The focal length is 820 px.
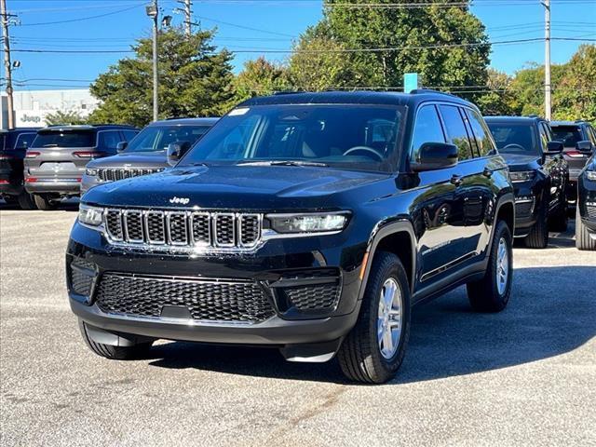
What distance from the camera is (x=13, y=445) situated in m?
4.20

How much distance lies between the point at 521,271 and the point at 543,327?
122 inches

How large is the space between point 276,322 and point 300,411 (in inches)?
21.2

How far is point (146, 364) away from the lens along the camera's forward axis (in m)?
5.70

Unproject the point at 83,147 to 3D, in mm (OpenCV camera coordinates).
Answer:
(-4608, -1629, 17703)

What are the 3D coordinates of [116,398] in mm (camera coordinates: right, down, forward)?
(-1088, 1049, 4953)

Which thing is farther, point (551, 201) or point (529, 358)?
point (551, 201)

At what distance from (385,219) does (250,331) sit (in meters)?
1.09

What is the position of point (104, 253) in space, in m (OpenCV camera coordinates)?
(-1.14, 0.18, 4.87)

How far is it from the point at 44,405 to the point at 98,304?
2.15ft

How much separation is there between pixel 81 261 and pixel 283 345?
138 centimetres

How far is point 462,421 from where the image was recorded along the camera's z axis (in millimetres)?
4508

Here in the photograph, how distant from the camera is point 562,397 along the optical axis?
495 centimetres

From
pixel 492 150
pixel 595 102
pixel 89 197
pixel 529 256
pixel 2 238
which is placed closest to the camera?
pixel 89 197

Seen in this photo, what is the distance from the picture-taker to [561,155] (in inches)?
538

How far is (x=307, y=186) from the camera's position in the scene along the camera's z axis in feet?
16.0

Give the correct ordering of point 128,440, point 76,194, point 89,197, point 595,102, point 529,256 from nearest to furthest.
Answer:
point 128,440 → point 89,197 → point 529,256 → point 76,194 → point 595,102

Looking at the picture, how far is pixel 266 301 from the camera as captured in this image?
4.56m

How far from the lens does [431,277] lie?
235 inches

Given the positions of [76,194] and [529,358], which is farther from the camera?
[76,194]

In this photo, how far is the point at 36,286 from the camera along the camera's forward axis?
29.8ft

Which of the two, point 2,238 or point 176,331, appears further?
point 2,238

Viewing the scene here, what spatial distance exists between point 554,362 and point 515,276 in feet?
12.9
